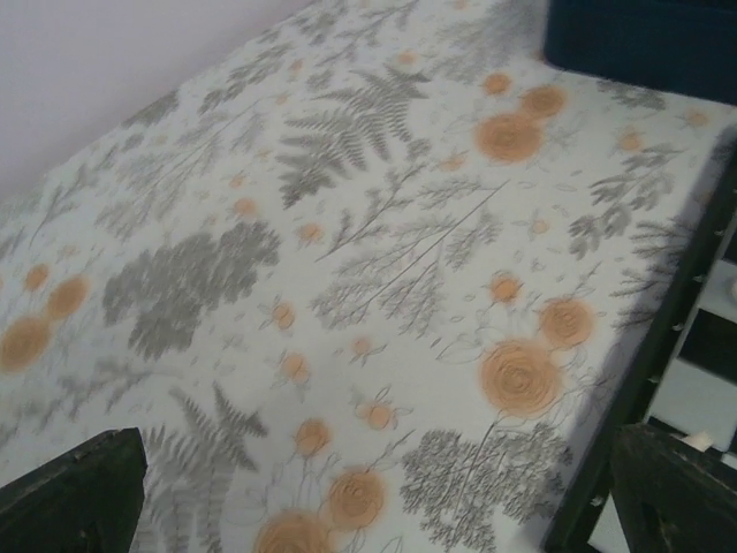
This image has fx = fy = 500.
<question>Depth of the point at (473, 401) from the viewer?</question>
<answer>about 263 mm</answer>
<question>Is the separation between the point at (82, 492) and the camera under 40 mm? Yes or no?</question>
<answer>no</answer>
<question>dist the point at (684, 218) to the point at (734, 431)?</question>
<answer>about 129 mm</answer>
<question>Can you tell how far the point at (677, 76) is from the camera?</question>
<answer>about 329 mm</answer>
